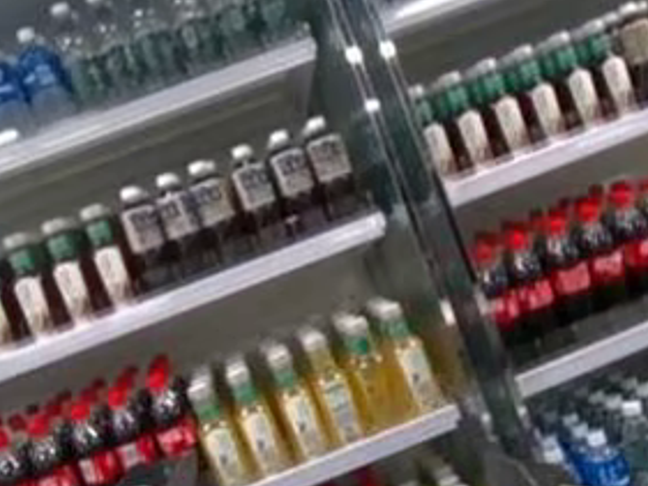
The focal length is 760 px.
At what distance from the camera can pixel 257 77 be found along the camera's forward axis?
1.362 meters

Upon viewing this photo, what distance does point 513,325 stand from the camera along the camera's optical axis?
1.374m

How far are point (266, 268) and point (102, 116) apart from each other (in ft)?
1.273

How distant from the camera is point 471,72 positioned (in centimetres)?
143.4

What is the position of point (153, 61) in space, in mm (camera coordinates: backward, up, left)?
(-1339, 316, 299)

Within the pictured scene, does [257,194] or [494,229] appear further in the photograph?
[494,229]

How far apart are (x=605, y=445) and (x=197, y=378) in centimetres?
73.6

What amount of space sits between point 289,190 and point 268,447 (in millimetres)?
454

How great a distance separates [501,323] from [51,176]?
2.865ft

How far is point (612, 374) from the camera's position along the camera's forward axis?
1.583 meters

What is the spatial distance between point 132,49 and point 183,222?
1.013 feet

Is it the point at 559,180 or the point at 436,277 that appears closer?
the point at 436,277

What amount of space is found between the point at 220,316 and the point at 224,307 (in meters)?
0.023

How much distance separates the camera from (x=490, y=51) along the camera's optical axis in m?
1.603

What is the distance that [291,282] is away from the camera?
1637mm

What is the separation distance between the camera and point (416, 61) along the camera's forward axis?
1577 millimetres

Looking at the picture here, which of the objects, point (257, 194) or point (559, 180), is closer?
point (257, 194)

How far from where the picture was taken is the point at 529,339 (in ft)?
4.542

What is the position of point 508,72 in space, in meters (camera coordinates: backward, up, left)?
(-1.441, 0.313, -0.340)

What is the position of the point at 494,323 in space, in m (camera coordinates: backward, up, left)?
(-1.261, -0.134, -0.280)

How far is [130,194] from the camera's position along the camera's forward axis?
1.345 m
